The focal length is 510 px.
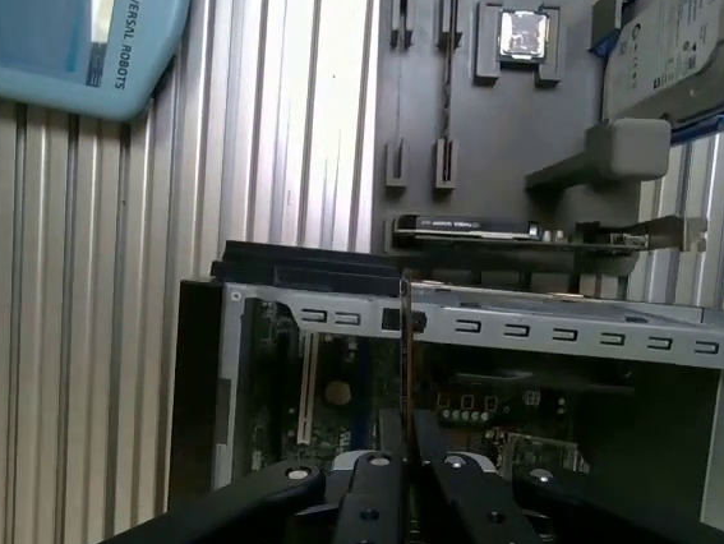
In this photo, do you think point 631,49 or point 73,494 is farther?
point 73,494

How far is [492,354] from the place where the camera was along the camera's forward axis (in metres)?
0.267

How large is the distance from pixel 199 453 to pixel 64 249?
0.250 m

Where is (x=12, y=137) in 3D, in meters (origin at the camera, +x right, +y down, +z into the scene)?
(-0.266, -0.102, 0.388)

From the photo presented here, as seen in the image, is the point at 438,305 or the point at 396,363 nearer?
the point at 438,305

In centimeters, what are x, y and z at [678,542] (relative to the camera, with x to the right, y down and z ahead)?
(5.2, 4.4, 7.9)

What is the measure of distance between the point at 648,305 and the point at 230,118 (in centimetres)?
34.8

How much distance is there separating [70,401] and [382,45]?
36.7 centimetres

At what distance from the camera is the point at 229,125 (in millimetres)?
387

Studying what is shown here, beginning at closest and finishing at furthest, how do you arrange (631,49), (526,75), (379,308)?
(379,308) → (631,49) → (526,75)

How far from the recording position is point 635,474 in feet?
0.996

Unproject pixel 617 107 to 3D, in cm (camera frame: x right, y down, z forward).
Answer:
(18.0, -11.6, 35.4)

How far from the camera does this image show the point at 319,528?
4.03 inches

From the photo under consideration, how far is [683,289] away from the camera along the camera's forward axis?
0.394 metres

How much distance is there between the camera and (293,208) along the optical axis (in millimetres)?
390

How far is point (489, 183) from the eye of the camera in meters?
0.381

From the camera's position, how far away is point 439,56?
377 mm

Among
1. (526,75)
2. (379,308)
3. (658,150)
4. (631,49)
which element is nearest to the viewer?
(379,308)

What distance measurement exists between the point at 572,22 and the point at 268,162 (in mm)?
250

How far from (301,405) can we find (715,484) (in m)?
0.256

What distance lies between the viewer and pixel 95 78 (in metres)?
0.353

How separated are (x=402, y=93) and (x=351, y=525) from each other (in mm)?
344
